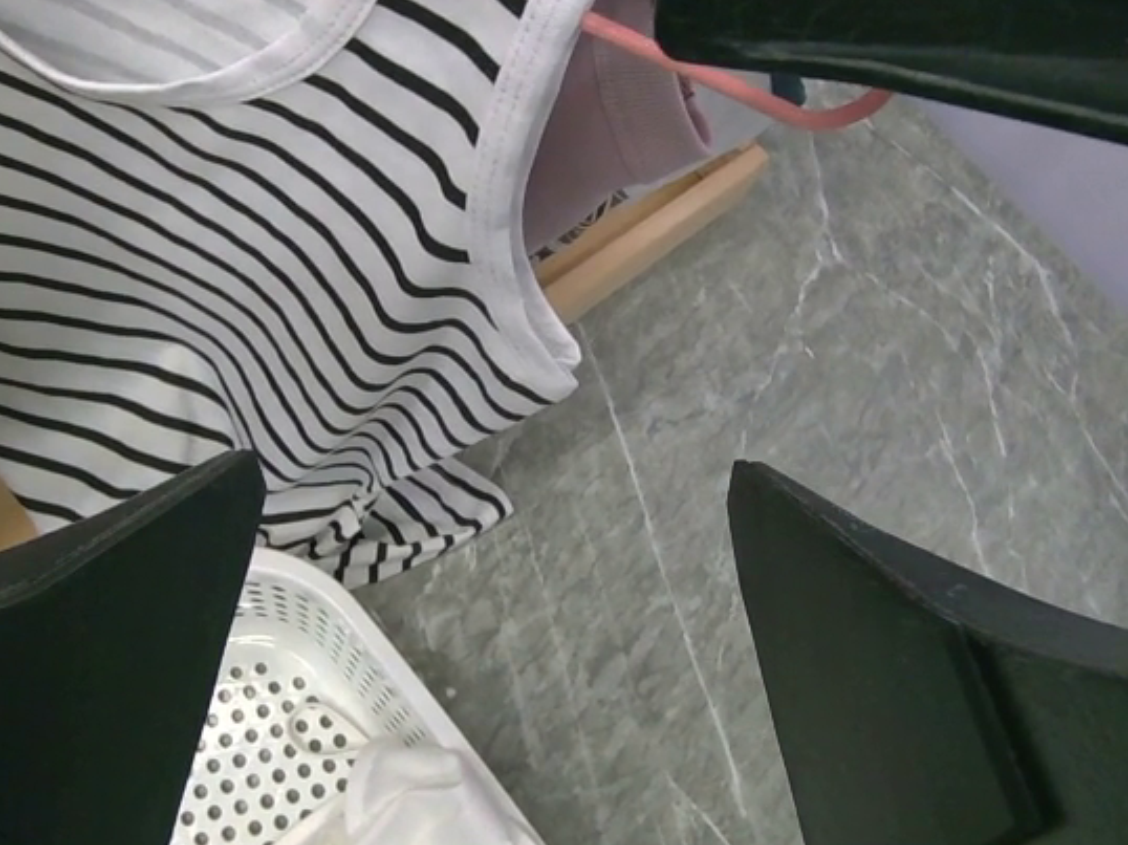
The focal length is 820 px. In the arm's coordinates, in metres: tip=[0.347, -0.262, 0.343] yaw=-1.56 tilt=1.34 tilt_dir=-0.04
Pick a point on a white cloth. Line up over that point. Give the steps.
White cloth: at (414, 814)
Going straight down, the gripper lands at: (400, 649)
Offset right in the image: about 0.010 m
Offset up in the image: about -0.065 m
Image right, in the arm's axes = (cos(yaw), sin(yaw)) = (cos(-1.56), sin(-1.56)) = (0.011, -1.000)
Image up, in the arm's axes = (-sin(yaw), cos(yaw)) = (1.000, 0.011)
Move = offset right * image right + offset up * image up = 0.010 * (0.011, -1.000) + (-0.065) * (1.000, 0.011) = (-0.065, -0.011) m
Target = tip + move = (0.347, -0.262) + (-0.065, -0.011) = (0.282, -0.273) m
Length of the move = sqrt((-0.065)^2 + (-0.011)^2) = 0.066 m
Lined up before moving (within 0.02 m)? 0.066 >= 0.02, so no
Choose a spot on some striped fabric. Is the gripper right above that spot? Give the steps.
Striped fabric: at (196, 141)
Going straight down, the gripper lands at: (400, 649)
Offset right in the image: about -0.081 m
Offset up in the image: about 0.117 m
Image right, in the arm's axes = (cos(yaw), sin(yaw)) = (cos(-1.56), sin(-1.56)) = (0.011, -1.000)
Image up, in the arm's axes = (-sin(yaw), cos(yaw)) = (1.000, 0.011)
Move = offset right * image right + offset up * image up = -0.081 * (0.011, -1.000) + 0.117 * (1.000, 0.011) = (0.116, 0.082) m
Target = tip + move = (0.347, -0.262) + (0.116, 0.082) = (0.463, -0.180) m
Length of the move = sqrt(0.116^2 + 0.082^2) = 0.142 m
Lined up (within 0.02 m)? 0.142 >= 0.02, so no
